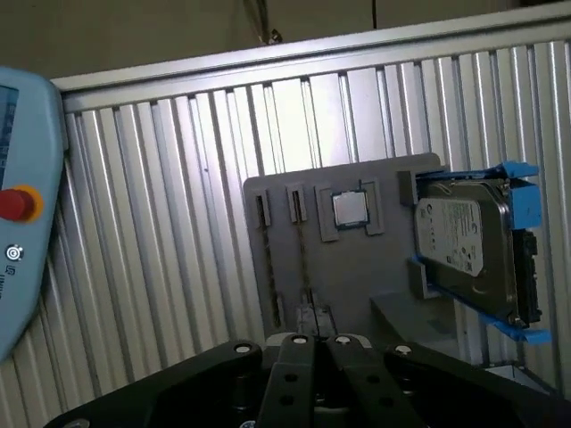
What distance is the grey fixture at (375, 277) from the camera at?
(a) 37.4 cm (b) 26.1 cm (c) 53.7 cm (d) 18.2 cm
a
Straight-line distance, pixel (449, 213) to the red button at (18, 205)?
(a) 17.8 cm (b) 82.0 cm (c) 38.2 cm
c
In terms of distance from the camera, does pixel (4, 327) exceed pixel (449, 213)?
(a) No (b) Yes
b
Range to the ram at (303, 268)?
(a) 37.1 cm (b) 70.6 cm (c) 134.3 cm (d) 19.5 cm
a
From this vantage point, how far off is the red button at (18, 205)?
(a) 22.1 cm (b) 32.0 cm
b
